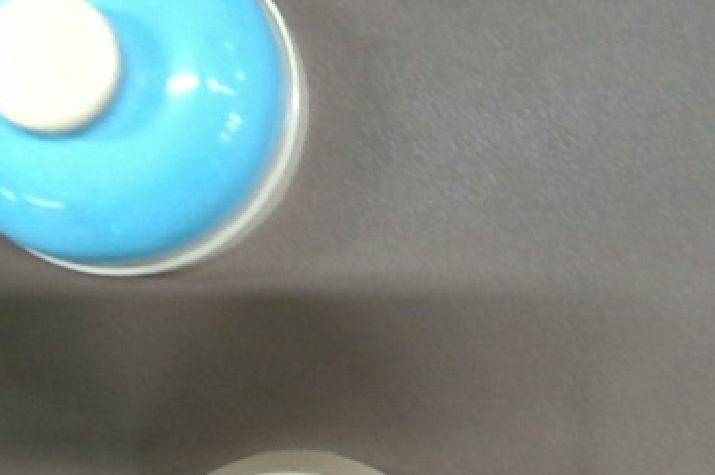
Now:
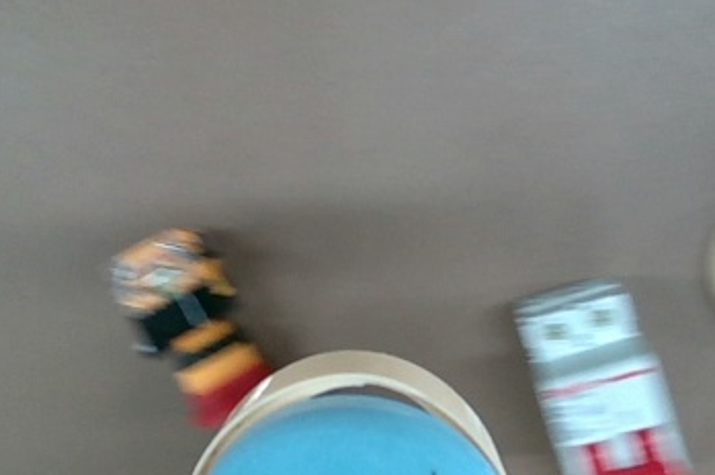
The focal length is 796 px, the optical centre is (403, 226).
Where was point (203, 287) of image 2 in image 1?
out of view
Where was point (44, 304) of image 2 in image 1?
out of view
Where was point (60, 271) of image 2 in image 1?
out of view
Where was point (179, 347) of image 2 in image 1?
out of view
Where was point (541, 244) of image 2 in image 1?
out of view
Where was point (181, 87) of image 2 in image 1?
out of view
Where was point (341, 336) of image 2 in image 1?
out of view
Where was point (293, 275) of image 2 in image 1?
out of view
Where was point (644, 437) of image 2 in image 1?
out of view
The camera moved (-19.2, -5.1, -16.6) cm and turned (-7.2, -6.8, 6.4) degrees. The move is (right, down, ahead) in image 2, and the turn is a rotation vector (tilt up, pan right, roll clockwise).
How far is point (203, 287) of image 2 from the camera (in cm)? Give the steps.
Match in image 1: out of view, so can't triangulate
Depth ≈ 31.1 cm
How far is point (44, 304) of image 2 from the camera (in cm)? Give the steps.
Match in image 1: out of view, so can't triangulate
Depth ≈ 34.4 cm
